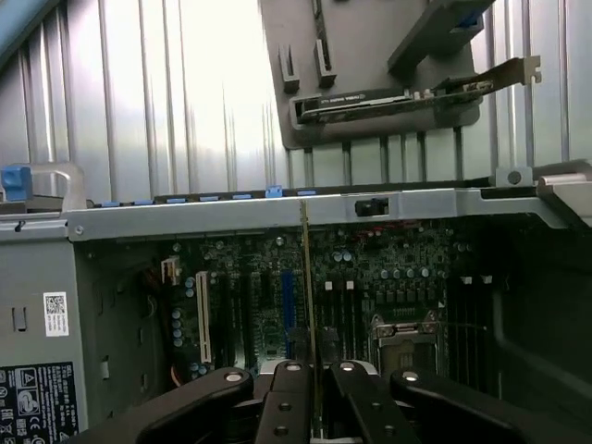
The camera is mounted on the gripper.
Input: Determine the distance from the spot at pixel x=494, y=207 to the spot at pixel x=287, y=40. [centimeters] Leave out the unit.
Output: 25.7
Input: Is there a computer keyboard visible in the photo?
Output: No, there is no keyboard visible in the photo.
Input: How far is the spot at pixel x=465, y=108 away from the motherboard located at x=251, y=296 (centimeters)? Leave out the unit.
Output: 27.8
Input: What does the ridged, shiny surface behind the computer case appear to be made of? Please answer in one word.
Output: Metal
Input: what depth is the spot at pixel x=92, y=152 at
[centimeters] Leave out the unit.
Output: 36.2
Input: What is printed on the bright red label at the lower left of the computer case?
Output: The label is black, not red.
